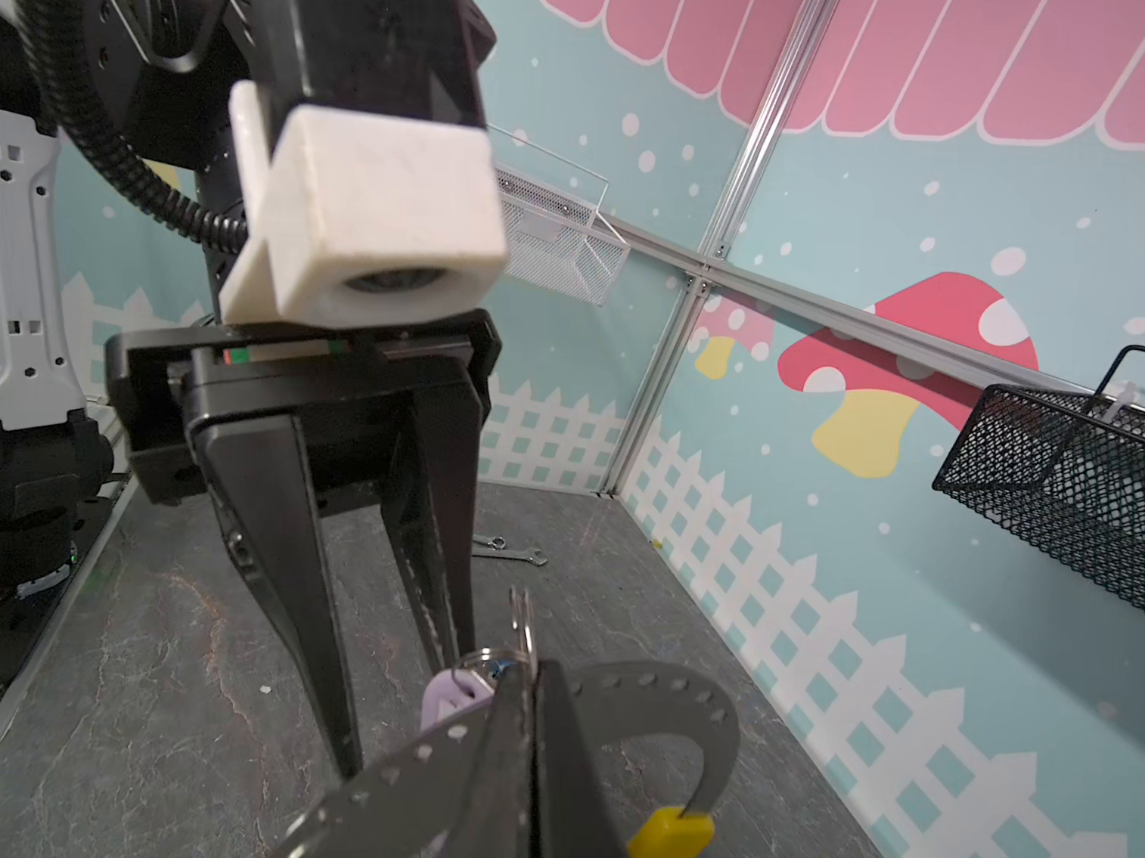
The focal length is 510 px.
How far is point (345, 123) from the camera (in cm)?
6.5
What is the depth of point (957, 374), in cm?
50.8
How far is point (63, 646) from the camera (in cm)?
39.2
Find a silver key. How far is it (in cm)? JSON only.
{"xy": [529, 554], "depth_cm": 69.8}
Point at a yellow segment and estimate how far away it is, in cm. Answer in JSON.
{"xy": [861, 432], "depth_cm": 61.5}
